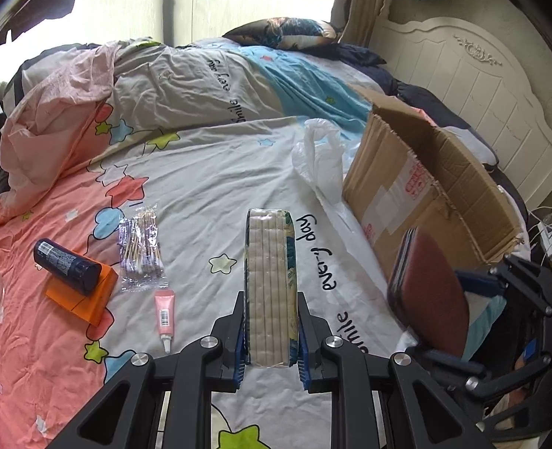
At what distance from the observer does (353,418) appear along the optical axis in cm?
4.1

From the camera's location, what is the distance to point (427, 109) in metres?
0.779

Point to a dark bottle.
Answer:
(66, 263)

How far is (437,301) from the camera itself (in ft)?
0.329

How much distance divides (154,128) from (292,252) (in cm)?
46.5

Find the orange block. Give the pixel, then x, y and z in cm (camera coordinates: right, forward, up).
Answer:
(80, 293), at (-22.6, 18.3, -7.4)

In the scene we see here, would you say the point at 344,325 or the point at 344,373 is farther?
the point at 344,325

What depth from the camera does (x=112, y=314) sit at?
0.209 meters

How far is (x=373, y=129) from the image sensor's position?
0.262 meters

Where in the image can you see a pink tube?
[164,313]

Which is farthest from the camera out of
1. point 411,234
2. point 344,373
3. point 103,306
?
point 103,306

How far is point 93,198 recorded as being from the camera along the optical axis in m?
0.305

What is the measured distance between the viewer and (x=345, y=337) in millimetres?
240

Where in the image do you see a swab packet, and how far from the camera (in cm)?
[142, 247], 25.8 cm

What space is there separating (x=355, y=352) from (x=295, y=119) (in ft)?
1.786

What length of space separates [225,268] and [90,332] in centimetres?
19.9

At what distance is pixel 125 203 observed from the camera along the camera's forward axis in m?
0.310

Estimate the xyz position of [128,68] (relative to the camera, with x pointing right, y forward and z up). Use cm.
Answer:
(-33.8, 35.9, 37.7)

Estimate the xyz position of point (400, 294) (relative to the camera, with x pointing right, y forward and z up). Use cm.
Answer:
(5.9, 9.3, -3.2)

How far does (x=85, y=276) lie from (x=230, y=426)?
0.225 meters

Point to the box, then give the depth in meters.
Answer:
[426, 195], 0.199 meters

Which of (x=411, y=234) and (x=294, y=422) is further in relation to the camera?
(x=294, y=422)
